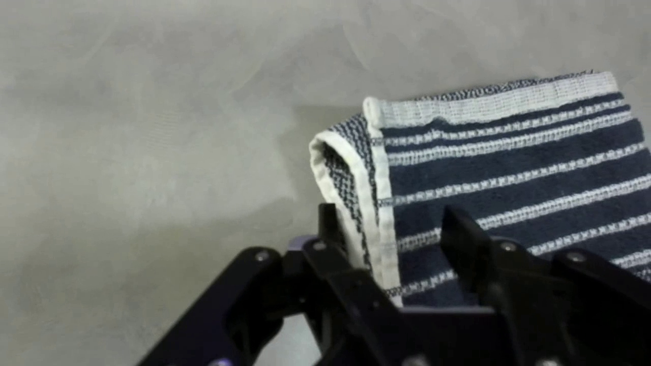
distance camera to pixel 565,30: 28.9 centimetres
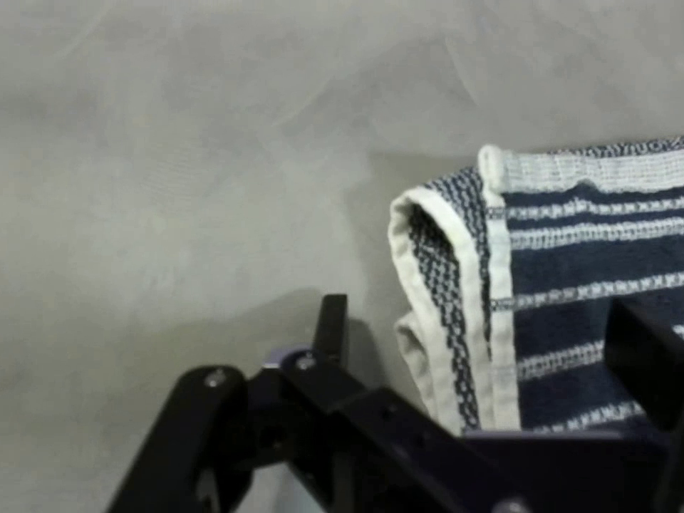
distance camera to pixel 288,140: 17.6 centimetres
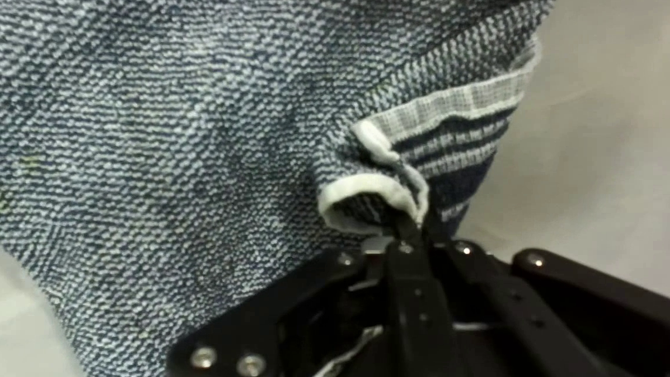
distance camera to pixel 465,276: 11.2 centimetres
